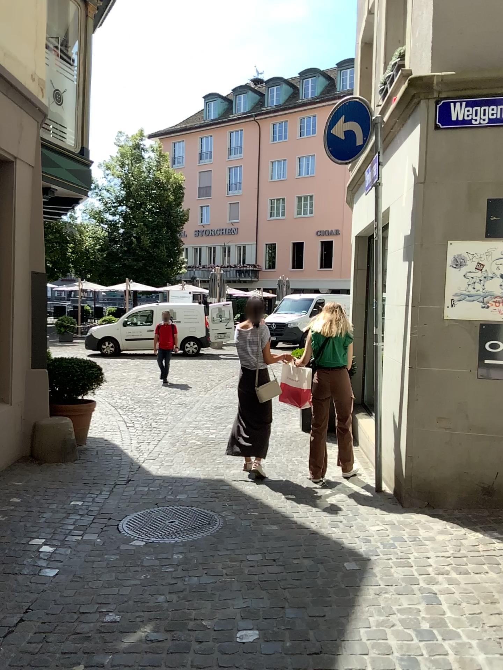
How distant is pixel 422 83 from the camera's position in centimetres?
412

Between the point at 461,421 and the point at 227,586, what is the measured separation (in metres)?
2.16

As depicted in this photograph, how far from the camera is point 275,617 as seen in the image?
2602 millimetres

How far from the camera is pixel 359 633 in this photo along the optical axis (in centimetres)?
245

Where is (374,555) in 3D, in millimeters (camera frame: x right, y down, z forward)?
(715, 1300, 3258)

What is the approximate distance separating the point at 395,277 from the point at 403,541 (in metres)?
1.93

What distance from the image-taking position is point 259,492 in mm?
4621

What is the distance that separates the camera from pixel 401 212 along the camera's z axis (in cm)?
425

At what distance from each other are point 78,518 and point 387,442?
2431mm

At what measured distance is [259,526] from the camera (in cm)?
380

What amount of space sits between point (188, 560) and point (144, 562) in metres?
0.26

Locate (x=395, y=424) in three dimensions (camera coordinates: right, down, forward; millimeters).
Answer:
(1118, 711, 4348)

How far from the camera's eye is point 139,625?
254 centimetres

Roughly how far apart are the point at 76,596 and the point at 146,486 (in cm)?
192

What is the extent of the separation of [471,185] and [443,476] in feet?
7.03

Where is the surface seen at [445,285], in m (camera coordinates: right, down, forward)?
(1.42, -0.35, 4.11)

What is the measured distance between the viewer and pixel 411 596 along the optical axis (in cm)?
276

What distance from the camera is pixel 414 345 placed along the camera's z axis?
13.7 feet
